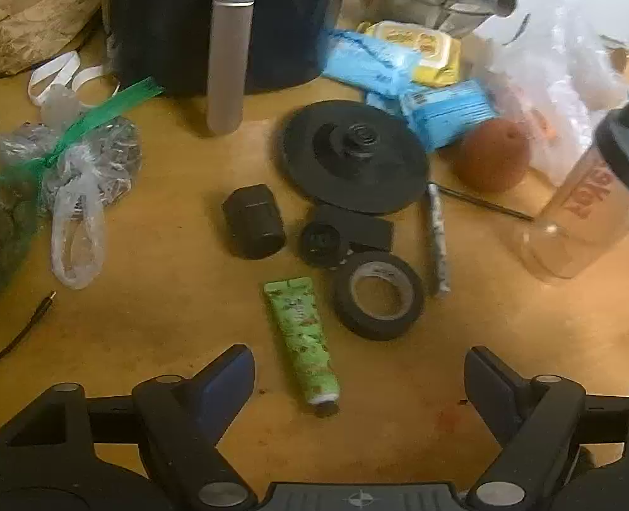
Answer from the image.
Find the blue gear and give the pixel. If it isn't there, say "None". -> None
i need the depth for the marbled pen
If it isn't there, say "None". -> About 41.2 centimeters
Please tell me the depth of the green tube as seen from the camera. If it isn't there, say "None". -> About 33.4 centimeters
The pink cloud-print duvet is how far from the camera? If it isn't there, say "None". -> None
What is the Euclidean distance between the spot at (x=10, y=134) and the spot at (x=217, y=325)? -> About 26.1 centimeters
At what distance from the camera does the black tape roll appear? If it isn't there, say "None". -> About 38.7 centimeters
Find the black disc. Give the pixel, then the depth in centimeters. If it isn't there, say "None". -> (x=355, y=156), 43.2 centimeters
